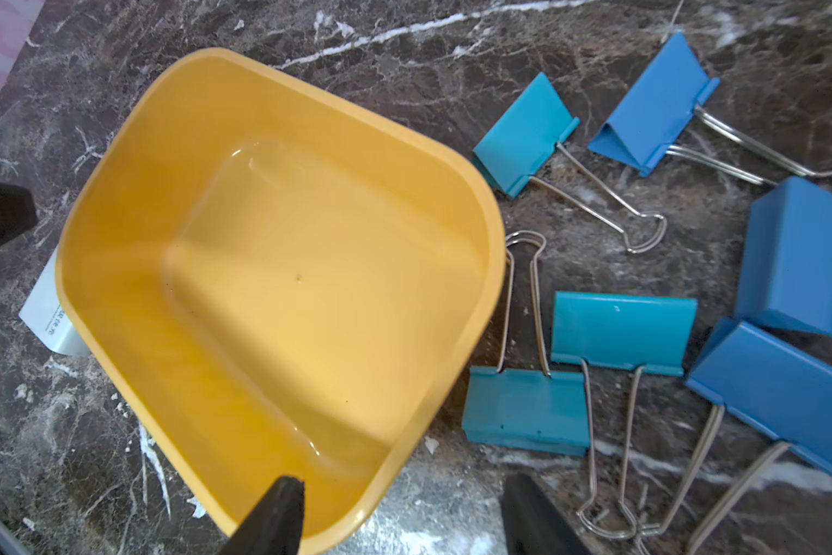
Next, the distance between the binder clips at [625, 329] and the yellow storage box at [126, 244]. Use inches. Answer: 12
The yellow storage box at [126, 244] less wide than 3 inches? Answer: no
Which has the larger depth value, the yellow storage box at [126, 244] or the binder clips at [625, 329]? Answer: yellow storage box
